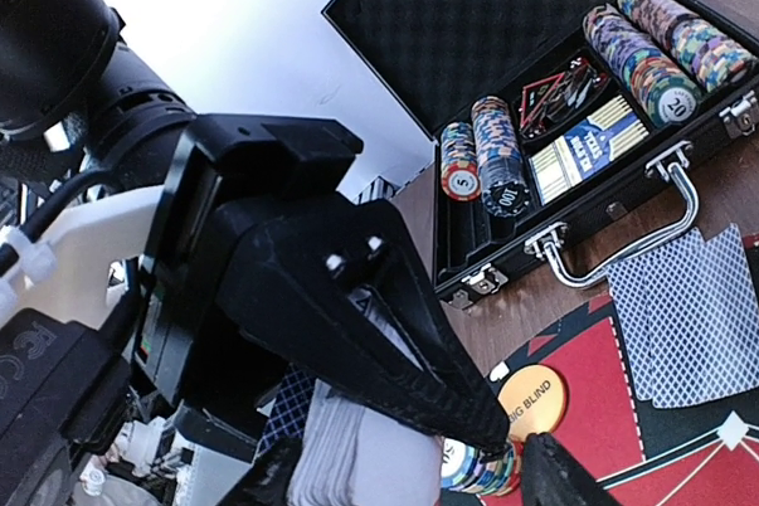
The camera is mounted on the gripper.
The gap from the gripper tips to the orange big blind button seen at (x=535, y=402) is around 16.2 cm.
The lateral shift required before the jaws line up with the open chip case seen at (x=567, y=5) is 15.6 cm right.
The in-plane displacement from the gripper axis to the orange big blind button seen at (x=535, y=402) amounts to 7.3 cm right and 9.7 cm down.
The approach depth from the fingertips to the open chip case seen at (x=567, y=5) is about 36.1 cm.
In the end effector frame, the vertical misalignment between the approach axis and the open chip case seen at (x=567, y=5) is 14.5 cm up.
